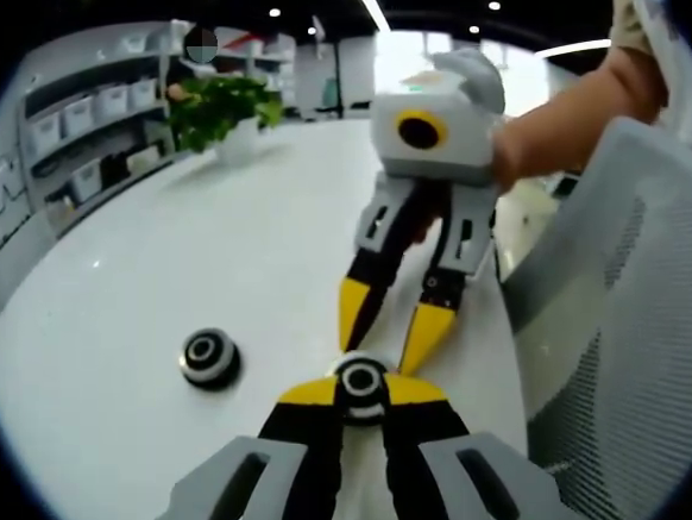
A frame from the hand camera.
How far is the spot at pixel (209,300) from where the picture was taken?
~20.3 centimeters
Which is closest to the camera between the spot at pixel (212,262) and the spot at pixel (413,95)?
The spot at pixel (413,95)
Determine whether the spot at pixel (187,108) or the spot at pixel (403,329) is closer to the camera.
The spot at pixel (403,329)
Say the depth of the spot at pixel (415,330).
~13.0 centimeters
